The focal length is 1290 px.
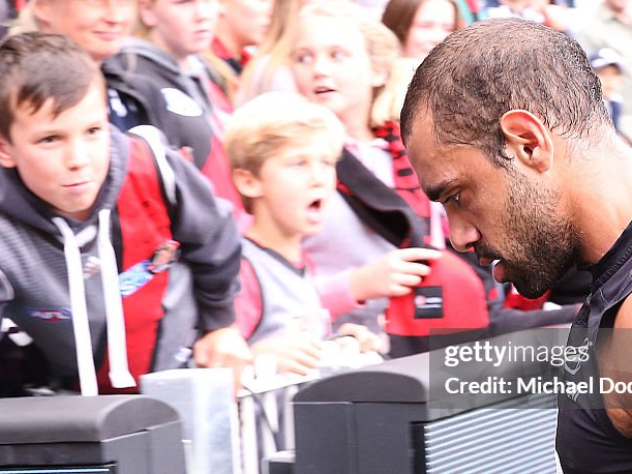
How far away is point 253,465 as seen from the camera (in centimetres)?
252

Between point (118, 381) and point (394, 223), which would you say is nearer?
point (118, 381)

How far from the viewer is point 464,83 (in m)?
1.81

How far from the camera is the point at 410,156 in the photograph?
6.30ft

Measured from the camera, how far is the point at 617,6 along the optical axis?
807cm

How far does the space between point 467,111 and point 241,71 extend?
13.2ft

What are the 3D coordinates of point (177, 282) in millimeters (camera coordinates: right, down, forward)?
(-347, 113, 3232)

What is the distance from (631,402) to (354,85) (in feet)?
9.88

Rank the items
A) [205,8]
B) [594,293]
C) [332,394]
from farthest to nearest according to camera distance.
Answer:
[205,8] → [332,394] → [594,293]

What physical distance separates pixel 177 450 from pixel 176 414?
0.06 meters

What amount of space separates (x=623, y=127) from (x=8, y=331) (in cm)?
529

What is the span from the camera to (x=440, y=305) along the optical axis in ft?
11.2

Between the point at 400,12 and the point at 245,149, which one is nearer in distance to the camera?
the point at 245,149

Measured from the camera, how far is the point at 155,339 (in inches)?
126

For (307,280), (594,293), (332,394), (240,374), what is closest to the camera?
(594,293)

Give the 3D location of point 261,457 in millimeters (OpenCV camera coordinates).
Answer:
(-109, 438, 2556)

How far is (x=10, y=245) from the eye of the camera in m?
2.90

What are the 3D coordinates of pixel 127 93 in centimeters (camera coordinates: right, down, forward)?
(-58, -44, 397)

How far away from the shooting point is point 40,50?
312cm

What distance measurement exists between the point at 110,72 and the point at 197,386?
1.92 metres

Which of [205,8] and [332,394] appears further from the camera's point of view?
[205,8]

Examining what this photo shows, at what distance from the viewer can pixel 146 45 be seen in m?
4.43

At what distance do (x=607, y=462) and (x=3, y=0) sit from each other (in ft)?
10.7
